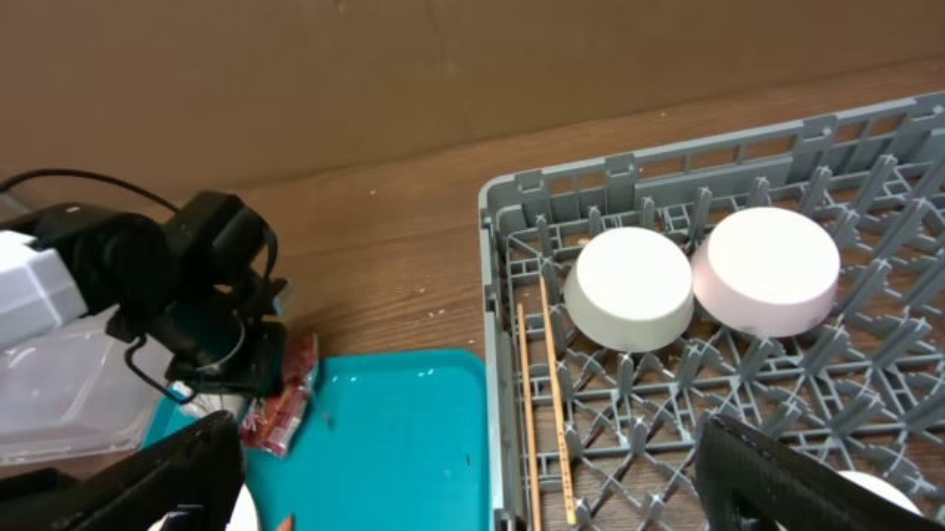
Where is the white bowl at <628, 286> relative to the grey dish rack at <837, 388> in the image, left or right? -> left
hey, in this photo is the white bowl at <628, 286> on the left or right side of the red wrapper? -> right
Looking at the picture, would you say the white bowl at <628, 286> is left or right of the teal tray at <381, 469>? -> right
